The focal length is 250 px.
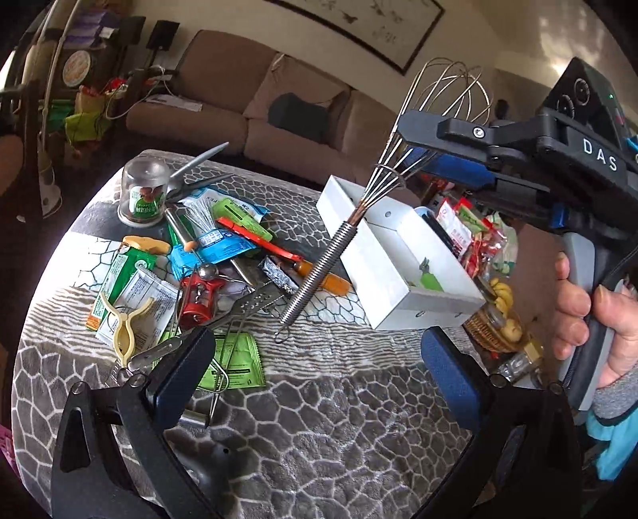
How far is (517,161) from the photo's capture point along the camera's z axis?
74 mm

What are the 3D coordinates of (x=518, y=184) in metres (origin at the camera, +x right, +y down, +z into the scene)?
(0.131, -0.047, 0.115)

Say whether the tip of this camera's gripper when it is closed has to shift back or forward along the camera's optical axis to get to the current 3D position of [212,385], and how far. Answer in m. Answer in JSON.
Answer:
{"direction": "forward", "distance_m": 0.079}

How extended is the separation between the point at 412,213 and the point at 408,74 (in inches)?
71.73

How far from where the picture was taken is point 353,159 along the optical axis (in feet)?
5.215

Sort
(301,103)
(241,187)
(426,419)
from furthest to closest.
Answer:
(301,103)
(241,187)
(426,419)

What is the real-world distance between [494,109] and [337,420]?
346.9 cm

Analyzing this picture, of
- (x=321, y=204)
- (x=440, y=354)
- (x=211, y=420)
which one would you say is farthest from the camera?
(x=321, y=204)

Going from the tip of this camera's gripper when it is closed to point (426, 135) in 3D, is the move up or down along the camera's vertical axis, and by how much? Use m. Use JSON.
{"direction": "up", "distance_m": 0.091}

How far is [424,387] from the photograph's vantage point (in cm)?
33.9

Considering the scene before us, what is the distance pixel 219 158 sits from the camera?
100.4 cm

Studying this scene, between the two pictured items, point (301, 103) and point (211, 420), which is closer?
point (211, 420)

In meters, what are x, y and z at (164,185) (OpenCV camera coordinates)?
(-0.229, -0.107, 0.306)

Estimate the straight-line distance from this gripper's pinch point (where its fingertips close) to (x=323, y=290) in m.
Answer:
0.287

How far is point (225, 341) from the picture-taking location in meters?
0.249

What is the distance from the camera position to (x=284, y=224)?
521 millimetres

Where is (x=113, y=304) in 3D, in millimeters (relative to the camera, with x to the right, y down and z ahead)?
(-227, 52, 200)

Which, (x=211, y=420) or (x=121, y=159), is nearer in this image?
(x=211, y=420)

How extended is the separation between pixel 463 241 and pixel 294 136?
3.460ft

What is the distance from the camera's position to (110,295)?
0.204 metres

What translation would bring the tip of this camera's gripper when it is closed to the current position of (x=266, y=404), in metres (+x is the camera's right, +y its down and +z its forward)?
(-0.053, 0.122, 0.094)

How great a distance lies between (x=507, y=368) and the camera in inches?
18.62

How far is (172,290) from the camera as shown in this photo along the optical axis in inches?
10.35

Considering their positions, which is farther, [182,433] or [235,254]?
[235,254]

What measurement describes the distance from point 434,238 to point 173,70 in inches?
65.02

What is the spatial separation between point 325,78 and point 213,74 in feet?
2.479

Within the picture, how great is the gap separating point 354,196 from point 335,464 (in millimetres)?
623
